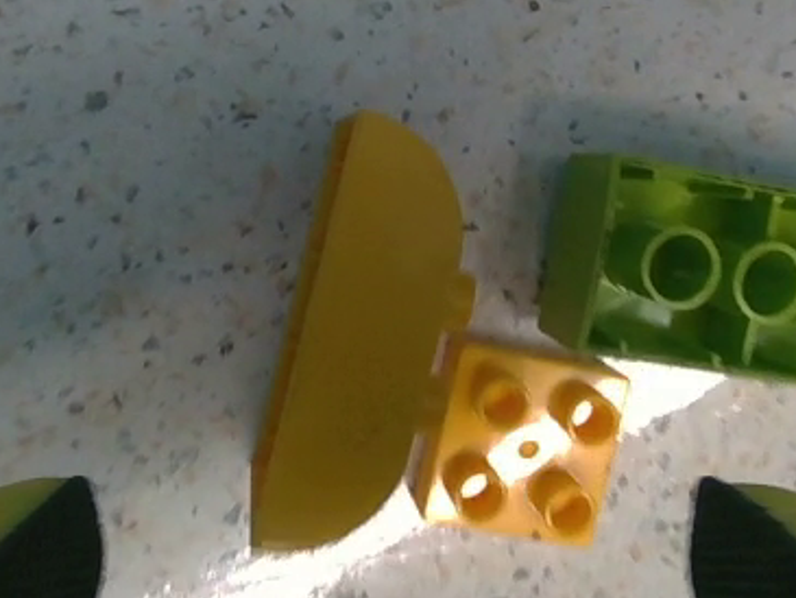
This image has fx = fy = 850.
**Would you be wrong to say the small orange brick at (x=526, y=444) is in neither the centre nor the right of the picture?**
yes

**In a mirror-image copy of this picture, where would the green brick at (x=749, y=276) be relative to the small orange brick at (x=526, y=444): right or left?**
left

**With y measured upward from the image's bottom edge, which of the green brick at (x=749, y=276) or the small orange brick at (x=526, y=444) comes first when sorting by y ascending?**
the small orange brick

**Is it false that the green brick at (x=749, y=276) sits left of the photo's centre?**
yes

